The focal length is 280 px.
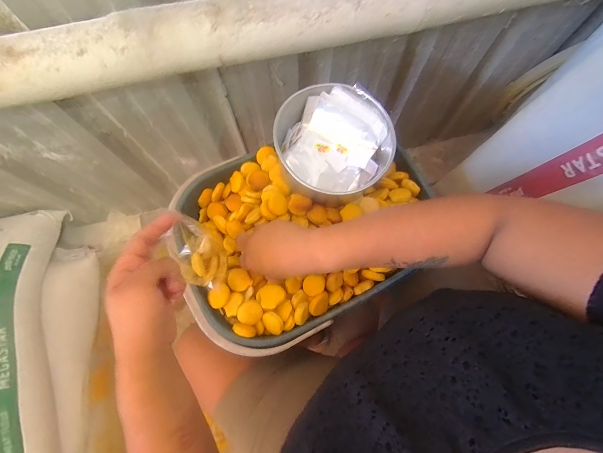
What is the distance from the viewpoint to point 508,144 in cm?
40.1

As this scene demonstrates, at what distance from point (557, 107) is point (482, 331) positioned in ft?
0.956

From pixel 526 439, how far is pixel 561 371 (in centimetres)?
4.3

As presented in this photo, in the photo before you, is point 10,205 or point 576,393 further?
point 10,205

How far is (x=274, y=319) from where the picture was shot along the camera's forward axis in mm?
368

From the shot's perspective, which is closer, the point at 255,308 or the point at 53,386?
the point at 255,308

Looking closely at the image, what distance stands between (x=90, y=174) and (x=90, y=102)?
0.643ft

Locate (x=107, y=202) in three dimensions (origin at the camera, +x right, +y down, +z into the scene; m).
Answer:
(-0.538, -0.067, 0.768)

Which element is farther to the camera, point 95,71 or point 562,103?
point 95,71

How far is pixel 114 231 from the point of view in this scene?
2.770 feet

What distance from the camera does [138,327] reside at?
234 millimetres

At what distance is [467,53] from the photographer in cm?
58.8

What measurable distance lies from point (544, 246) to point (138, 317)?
334 mm

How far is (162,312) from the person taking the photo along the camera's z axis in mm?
254

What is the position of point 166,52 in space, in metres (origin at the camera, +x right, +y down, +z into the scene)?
(-0.169, -0.217, 0.348)

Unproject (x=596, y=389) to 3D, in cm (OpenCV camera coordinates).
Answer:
(14.7, 8.1, 13.8)

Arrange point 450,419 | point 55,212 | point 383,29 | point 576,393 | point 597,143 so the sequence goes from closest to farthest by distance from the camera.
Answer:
point 576,393 → point 450,419 → point 597,143 → point 383,29 → point 55,212

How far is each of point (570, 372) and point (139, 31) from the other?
1.614 feet

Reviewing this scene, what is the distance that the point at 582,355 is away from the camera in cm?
15.2

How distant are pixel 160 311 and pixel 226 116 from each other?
46.0 centimetres

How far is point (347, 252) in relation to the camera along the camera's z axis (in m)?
0.291

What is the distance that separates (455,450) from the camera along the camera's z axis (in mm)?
156

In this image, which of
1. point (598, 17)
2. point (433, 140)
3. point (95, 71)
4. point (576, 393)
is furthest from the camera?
point (433, 140)
